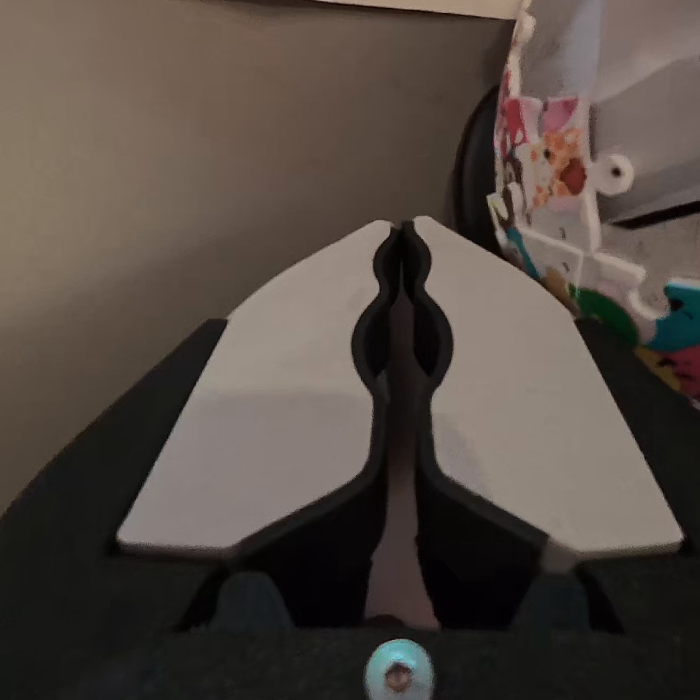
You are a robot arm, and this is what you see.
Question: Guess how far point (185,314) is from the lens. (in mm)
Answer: Estimated at 134 mm.

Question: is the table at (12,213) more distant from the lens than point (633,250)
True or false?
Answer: True

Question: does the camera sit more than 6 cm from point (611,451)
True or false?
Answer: True

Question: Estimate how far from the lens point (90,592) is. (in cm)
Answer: Roughly 6.6 cm from the viewpoint.

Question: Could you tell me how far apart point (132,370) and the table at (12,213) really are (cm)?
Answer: Approximately 3.9 cm.

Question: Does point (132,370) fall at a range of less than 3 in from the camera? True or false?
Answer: False

